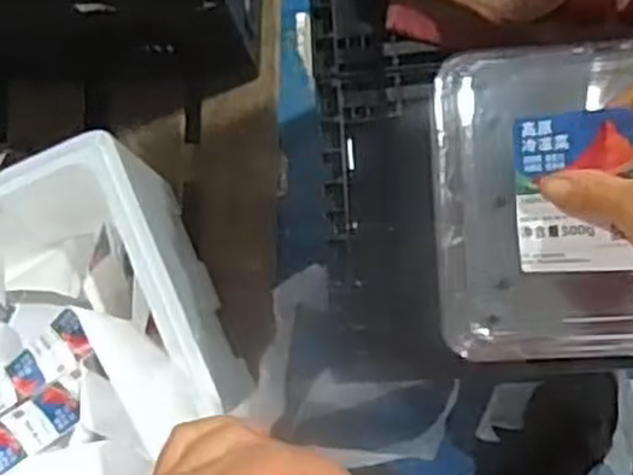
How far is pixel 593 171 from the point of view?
41.8cm

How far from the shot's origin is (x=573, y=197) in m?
0.42

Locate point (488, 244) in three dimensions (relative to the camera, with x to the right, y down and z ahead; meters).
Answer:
(0.093, 0.005, 0.473)

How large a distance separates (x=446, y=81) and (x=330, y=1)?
0.12 meters

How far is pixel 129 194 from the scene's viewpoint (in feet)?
2.75

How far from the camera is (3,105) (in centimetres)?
112.1

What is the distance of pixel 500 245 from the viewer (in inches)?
18.60

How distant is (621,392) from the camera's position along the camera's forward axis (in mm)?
1094

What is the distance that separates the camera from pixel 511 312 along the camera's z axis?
0.48 m

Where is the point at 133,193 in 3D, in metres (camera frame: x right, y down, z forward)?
(-0.183, -0.043, 0.840)

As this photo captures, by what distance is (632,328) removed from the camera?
0.48 m

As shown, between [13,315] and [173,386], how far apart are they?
0.36 metres

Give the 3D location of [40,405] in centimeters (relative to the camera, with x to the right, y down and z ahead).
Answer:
(-32.0, 19.5, 95.7)

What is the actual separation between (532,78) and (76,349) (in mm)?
662

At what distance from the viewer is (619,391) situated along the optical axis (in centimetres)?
109.6
